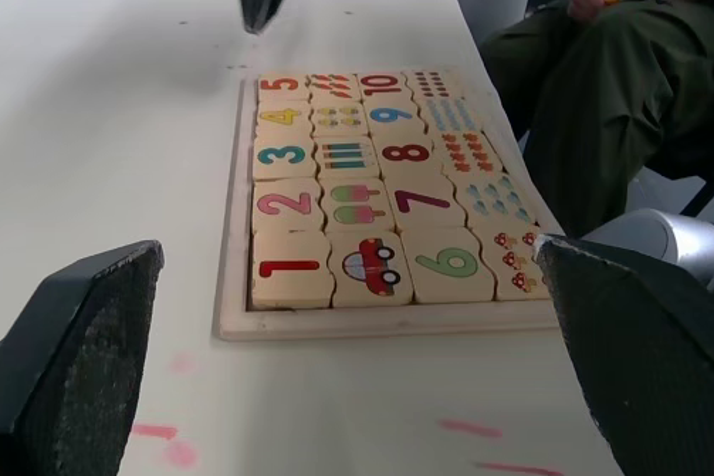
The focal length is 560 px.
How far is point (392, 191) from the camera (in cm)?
23.5
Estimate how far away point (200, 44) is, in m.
0.38
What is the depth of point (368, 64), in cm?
35.6
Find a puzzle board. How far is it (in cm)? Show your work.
Pixel: (388, 216)
Edges: (227, 208), (539, 198)
Size in pixels = √((539 - 227)² + (208 - 198)²) = 312 px
True size ≈ 13.0 cm
Distance from the camera = focal length × true size / size in pixels = 560 × 13.0 / 312 = 23.3 cm
